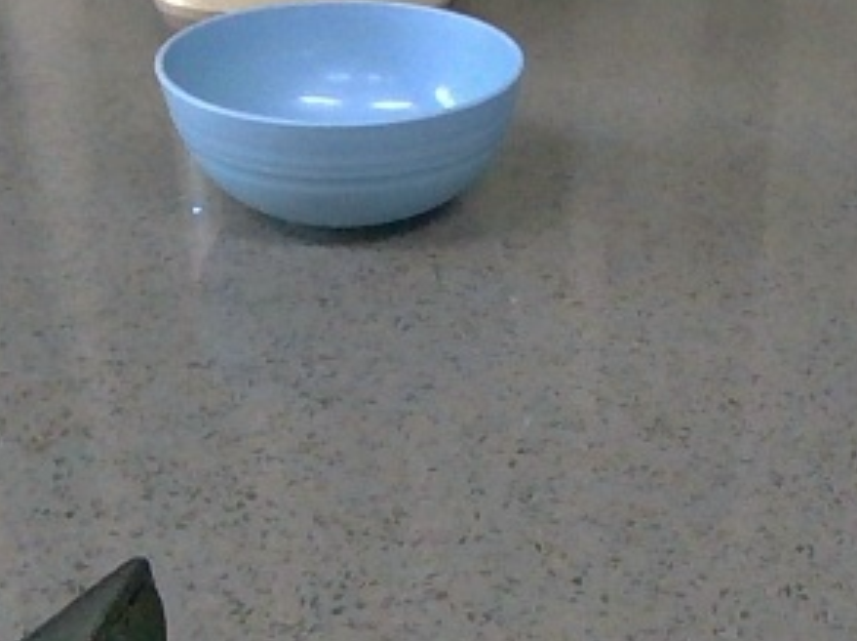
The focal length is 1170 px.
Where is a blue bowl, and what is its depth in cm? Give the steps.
Location: (364, 139)
Edge pixels: (174, 114), (510, 114)
Size in the image = 510 − 174 = 336 px
Physical size ≈ 11.3 cm
Distance from the camera = focal length × physical size / size in the image = 1170 × 11.3 / 336 = 39.3 cm
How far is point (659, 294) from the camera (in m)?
0.400
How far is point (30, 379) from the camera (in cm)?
34.3
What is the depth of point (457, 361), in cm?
36.0
